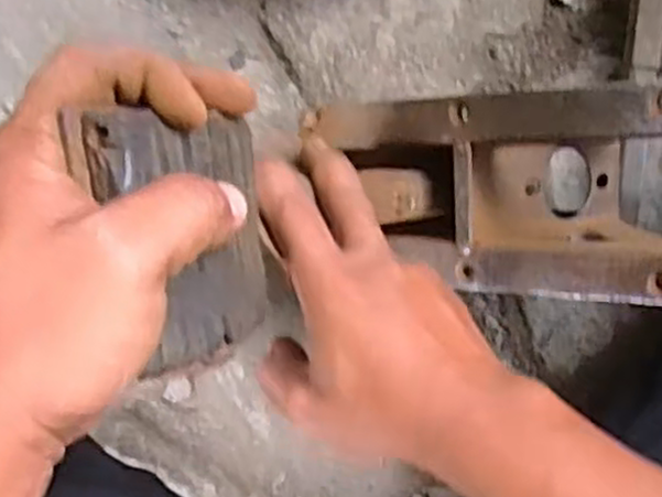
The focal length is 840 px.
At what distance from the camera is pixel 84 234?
0.799 feet

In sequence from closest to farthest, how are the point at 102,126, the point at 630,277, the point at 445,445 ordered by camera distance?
the point at 102,126, the point at 445,445, the point at 630,277

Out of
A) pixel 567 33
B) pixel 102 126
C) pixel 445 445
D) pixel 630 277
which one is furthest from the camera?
pixel 567 33

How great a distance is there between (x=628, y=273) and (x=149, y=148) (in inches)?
8.90

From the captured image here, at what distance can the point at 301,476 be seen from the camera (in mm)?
594

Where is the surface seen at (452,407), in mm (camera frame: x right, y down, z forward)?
(46, 60, 311)

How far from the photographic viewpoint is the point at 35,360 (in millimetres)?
244

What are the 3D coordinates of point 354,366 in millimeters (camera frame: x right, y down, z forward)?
(10, 47, 331)

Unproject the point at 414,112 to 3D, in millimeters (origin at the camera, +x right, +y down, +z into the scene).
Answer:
(46, -71, 450)

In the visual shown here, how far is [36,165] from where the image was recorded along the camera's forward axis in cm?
25.8

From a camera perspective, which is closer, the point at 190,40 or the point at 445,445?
the point at 445,445

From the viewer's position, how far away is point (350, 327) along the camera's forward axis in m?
0.335

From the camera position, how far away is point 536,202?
18.65 inches

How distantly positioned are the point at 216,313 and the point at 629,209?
333mm

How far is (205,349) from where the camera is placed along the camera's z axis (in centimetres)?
29.2

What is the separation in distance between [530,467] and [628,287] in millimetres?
129

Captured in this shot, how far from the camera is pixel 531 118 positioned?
0.408 metres

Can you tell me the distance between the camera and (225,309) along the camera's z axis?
0.300 m

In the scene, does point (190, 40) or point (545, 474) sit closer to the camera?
point (545, 474)

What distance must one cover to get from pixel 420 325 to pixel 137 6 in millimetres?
406

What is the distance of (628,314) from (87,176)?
40.0cm

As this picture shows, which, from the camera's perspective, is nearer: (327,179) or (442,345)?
(442,345)

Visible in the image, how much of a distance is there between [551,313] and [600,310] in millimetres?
35
